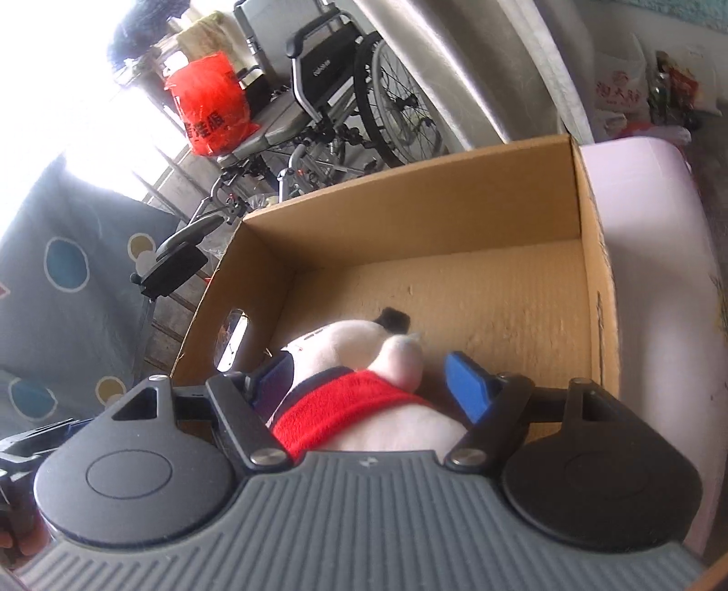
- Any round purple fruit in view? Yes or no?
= No
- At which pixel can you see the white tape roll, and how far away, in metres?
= No white tape roll in this image
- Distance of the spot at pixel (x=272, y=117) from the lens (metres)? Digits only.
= 0.991
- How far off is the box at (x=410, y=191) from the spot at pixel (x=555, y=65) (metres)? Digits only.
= 0.480
